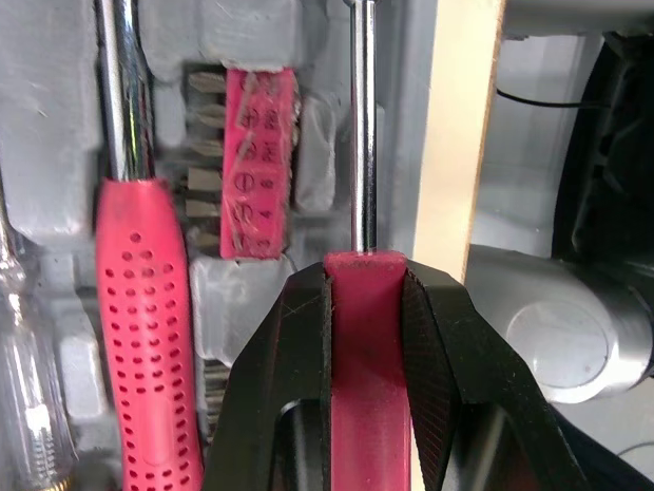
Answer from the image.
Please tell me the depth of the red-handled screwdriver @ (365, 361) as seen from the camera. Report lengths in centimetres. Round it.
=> 9 centimetres
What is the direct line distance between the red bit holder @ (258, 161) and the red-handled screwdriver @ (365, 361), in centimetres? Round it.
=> 5 centimetres
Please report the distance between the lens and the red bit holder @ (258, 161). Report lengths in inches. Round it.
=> 4 inches
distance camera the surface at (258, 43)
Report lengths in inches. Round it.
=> 4 inches
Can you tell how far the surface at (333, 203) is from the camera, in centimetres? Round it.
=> 12 centimetres
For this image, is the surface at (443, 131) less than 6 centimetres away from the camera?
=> no
